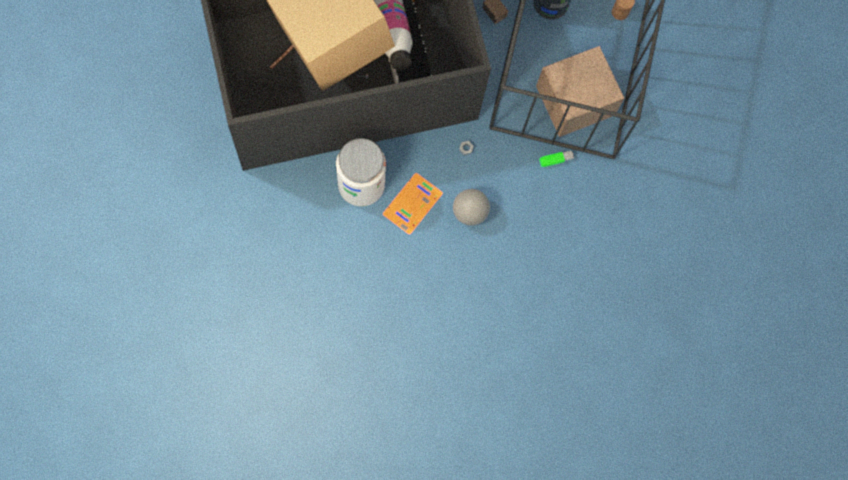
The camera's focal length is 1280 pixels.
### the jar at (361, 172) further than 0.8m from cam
yep

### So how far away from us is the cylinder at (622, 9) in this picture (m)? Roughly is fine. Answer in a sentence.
Judging by eye, the cylinder at (622, 9) is 2.0m from the camera.

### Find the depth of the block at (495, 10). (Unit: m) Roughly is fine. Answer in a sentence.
The estimated depth of the block at (495, 10) from the camera is 2.1m.

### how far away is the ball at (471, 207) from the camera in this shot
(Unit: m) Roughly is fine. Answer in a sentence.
In camera coordinates, the ball at (471, 207) has a depth of 1.9m.

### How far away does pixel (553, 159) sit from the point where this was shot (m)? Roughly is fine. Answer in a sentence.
In this image, the depth of pixel (553, 159) is roughly 2.0m.

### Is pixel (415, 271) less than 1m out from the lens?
nope

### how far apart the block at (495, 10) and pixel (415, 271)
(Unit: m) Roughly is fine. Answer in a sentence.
Taking depth into account, the block at (495, 10) and pixel (415, 271) are 0.4m apart.

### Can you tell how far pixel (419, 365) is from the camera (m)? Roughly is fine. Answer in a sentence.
From where the picture was taken, pixel (419, 365) is about 1.9m away.

